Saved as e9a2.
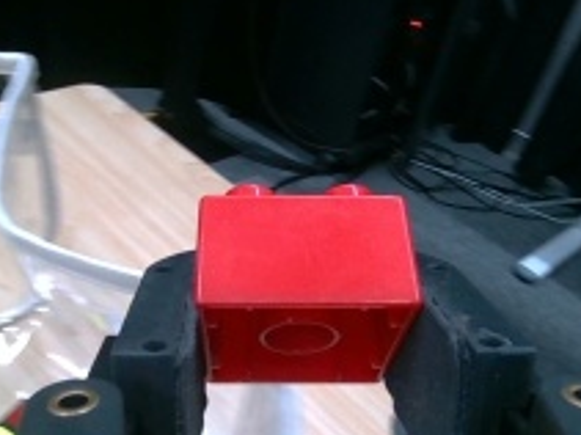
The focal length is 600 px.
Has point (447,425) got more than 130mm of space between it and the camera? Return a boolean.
false
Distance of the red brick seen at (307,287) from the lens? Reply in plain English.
Roughly 86mm.
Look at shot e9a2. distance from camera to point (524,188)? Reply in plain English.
Point (524,188) sits about 2091mm away.
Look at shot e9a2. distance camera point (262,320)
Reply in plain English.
Roughly 86mm.
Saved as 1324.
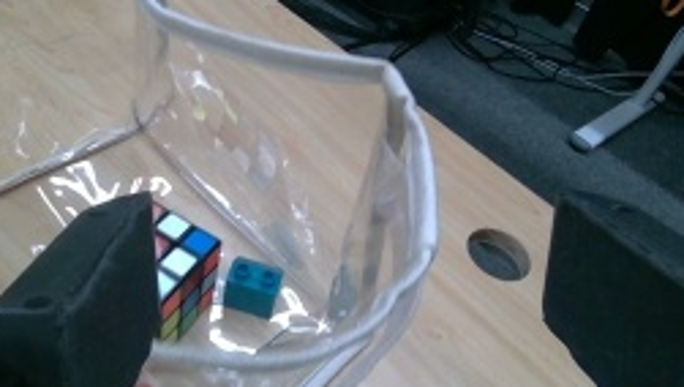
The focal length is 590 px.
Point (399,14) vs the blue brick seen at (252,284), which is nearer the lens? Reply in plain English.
The blue brick seen at (252,284) is closer to the camera.
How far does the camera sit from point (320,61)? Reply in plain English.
218mm.
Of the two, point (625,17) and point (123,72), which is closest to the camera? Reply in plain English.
Looks like point (123,72).
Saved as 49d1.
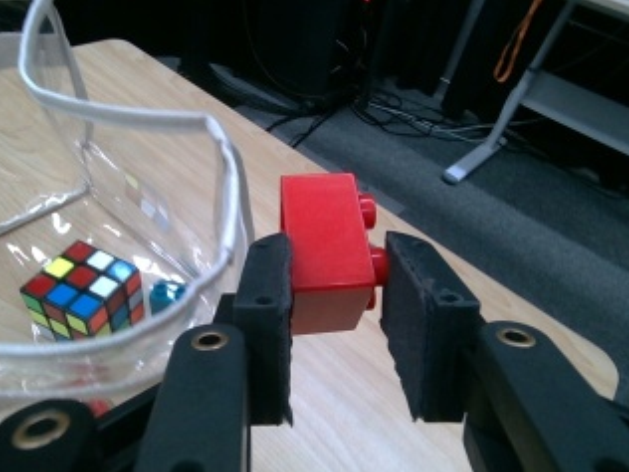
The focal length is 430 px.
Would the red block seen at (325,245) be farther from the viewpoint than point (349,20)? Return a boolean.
false
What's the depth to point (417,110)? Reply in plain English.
Roughly 2093mm.
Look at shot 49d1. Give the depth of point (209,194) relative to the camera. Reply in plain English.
Somewhere near 468mm.
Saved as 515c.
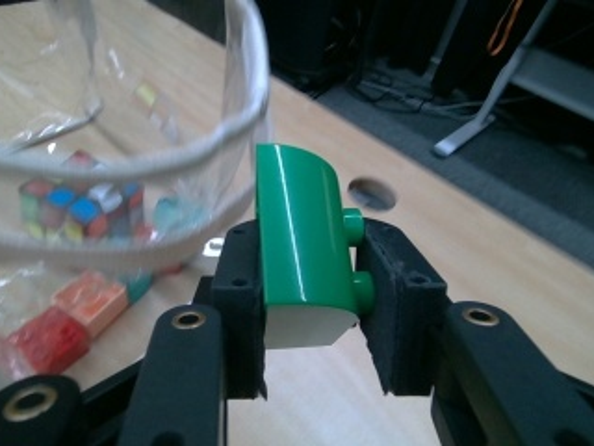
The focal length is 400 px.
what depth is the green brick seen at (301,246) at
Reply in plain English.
I'd estimate 81mm.
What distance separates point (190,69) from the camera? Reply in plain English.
About 500mm.
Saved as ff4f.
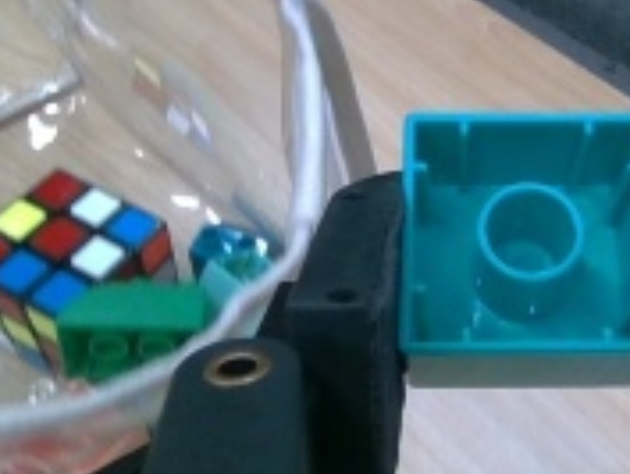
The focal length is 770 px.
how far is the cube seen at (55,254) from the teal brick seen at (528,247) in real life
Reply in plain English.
The distance is about 239mm.
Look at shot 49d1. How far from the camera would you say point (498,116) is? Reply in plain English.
It's about 2017mm away.
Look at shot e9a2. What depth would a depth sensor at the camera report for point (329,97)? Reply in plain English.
Its depth is about 1760mm.
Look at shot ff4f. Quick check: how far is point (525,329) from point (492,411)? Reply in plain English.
Straight line: 246mm.
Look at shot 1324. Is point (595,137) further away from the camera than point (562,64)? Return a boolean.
false
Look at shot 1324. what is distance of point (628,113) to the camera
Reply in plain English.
The depth is 1849mm.
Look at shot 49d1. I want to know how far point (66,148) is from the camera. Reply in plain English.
Point (66,148) sits about 469mm away.
